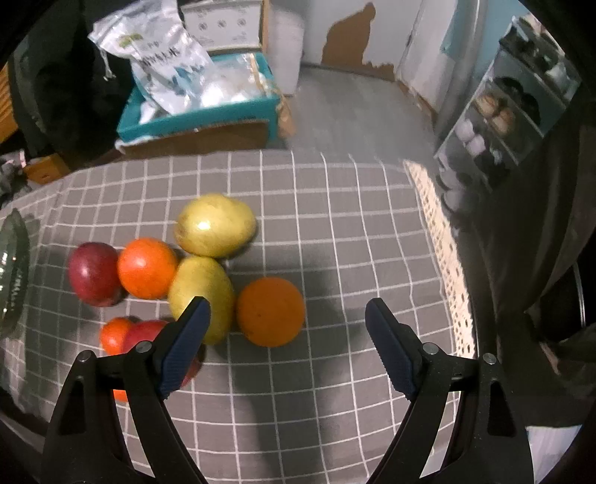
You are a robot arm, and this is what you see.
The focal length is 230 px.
[request] Would pushing the dark red apple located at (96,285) toward the large round orange located at (270,306) send it rightward in this image?
[reply] Yes.
[request] Suppose the large round orange located at (270,306) is moved to where the dark red apple now sits. Which way does it go in the image, left or right?
[reply] Left.
